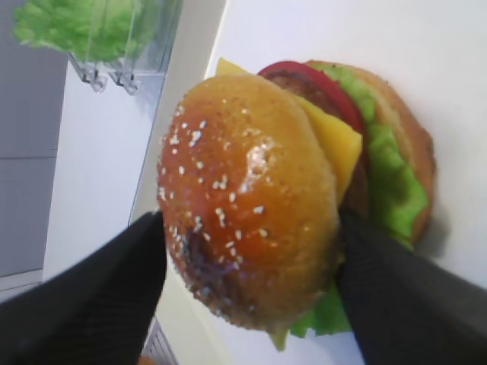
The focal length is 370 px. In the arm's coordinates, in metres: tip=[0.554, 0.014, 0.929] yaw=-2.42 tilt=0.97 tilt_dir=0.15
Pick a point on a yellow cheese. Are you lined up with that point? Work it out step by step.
Yellow cheese: pixel (335, 145)
Spot straight below the gripper: (247, 251)
Gap right in the image ≈ 0.029 m
Gap up in the image ≈ 0.032 m
Image right, in the arm's axes = (cos(yaw), sin(yaw)) = (cos(-2.42), sin(-2.42)) = (-0.751, -0.661)
Image up, in the arm's axes = (-sin(yaw), cos(yaw)) = (0.661, -0.751)
Move = gap right × image right + gap up × image up = 0.029 × (-0.751, -0.661) + 0.032 × (0.661, -0.751) = (-0.001, -0.043) m
Target = tip + move = (0.554, 0.014) + (-0.001, -0.043) = (0.553, -0.029) m
Length of the move = √((-0.001)² + (-0.043)²) = 0.043 m
Lined up (within 0.02 m)? 0.043 ≥ 0.02, so no
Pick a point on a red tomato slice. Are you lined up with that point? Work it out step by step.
Red tomato slice: pixel (319, 84)
Spot straight below the gripper: (247, 251)
Gap right in the image ≈ 0.014 m
Gap up in the image ≈ 0.055 m
Image right, in the arm's axes = (cos(yaw), sin(yaw)) = (cos(-2.42), sin(-2.42)) = (-0.751, -0.661)
Image up, in the arm's axes = (-sin(yaw), cos(yaw)) = (0.661, -0.751)
Move = gap right × image right + gap up × image up = 0.014 × (-0.751, -0.661) + 0.055 × (0.661, -0.751) = (0.026, -0.051) m
Target = tip + move = (0.554, 0.014) + (0.026, -0.051) = (0.580, -0.037) m
Length of the move = √(0.026² + (-0.051)²) = 0.057 m
Lined up (within 0.02 m)? 0.057 ≥ 0.02, so no
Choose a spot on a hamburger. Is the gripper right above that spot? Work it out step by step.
Hamburger: pixel (251, 206)
Spot straight below the gripper: (247, 251)
Gap right in the image ≈ 0.025 m
Gap up in the image ≈ 0.015 m
Image right, in the arm's axes = (cos(yaw), sin(yaw)) = (cos(-2.42), sin(-2.42)) = (-0.751, -0.661)
Image up, in the arm's axes = (-sin(yaw), cos(yaw)) = (0.661, -0.751)
Move = gap right × image right + gap up × image up = 0.025 × (-0.751, -0.661) + 0.015 × (0.661, -0.751) = (-0.009, -0.028) m
Target = tip + move = (0.554, 0.014) + (-0.009, -0.028) = (0.545, -0.014) m
Length of the move = √((-0.009)² + (-0.028)²) = 0.029 m
Lined up (within 0.02 m)? 0.029 ≥ 0.02, so no
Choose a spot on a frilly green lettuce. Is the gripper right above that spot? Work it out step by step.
Frilly green lettuce: pixel (396, 191)
Spot straight below the gripper: (247, 251)
Gap right in the image ≈ 0.028 m
Gap up in the image ≈ 0.019 m
Image right, in the arm's axes = (cos(yaw), sin(yaw)) = (cos(-2.42), sin(-2.42)) = (-0.751, -0.661)
Image up, in the arm's axes = (-sin(yaw), cos(yaw)) = (0.661, -0.751)
Move = gap right × image right + gap up × image up = 0.028 × (-0.751, -0.661) + 0.019 × (0.661, -0.751) = (-0.008, -0.033) m
Target = tip + move = (0.554, 0.014) + (-0.008, -0.033) = (0.546, -0.019) m
Length of the move = √((-0.008)² + (-0.033)²) = 0.034 m
Lined up (within 0.02 m)? 0.034 ≥ 0.02, so no
